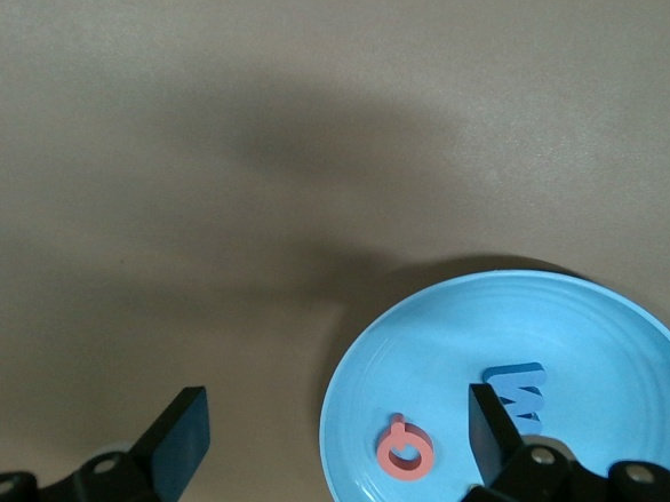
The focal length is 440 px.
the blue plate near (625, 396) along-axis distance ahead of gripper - 0.063 metres
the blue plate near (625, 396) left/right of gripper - right
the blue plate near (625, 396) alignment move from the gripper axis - right: 0.148 metres, down: 0.036 metres
